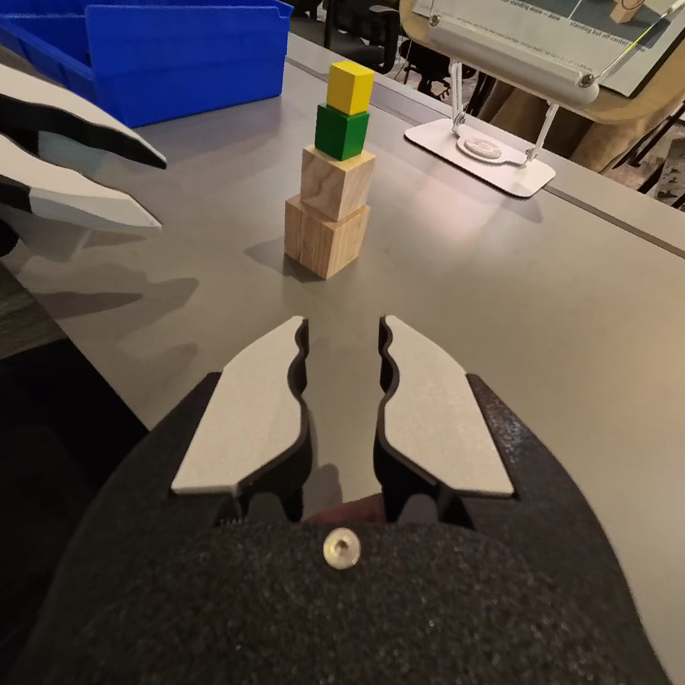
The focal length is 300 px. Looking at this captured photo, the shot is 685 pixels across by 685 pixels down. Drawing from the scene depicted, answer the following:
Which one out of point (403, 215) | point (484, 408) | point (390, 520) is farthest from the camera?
point (403, 215)

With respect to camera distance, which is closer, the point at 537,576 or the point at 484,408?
the point at 537,576

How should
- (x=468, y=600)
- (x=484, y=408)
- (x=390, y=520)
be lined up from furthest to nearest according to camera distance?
(x=390, y=520) → (x=484, y=408) → (x=468, y=600)

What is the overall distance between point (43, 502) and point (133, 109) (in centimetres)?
40.6

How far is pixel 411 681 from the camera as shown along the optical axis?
3.7 cm

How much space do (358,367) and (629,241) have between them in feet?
1.480

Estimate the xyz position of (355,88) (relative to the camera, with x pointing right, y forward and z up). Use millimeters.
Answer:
(8, 179, 152)

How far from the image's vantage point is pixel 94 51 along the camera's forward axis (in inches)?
11.35

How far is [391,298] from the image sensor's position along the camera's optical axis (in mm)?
266

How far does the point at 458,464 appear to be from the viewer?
6.7 centimetres

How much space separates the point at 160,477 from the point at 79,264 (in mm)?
249

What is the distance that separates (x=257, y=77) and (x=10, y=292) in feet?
3.874

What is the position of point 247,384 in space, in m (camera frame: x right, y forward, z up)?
(-0.028, 0.088, -0.012)

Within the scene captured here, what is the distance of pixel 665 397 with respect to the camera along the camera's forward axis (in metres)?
0.250

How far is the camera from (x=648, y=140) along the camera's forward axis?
3.157 meters

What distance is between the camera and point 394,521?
162 mm

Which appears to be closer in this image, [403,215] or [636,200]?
[403,215]

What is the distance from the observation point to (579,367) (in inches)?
10.02

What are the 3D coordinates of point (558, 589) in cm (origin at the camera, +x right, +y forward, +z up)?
(3.5, 4.8, -4.0)

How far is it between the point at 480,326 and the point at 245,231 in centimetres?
23.4

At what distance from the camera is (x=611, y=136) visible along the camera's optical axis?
113.0 cm

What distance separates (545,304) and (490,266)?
0.065 meters

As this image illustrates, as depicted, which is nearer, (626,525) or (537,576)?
(537,576)
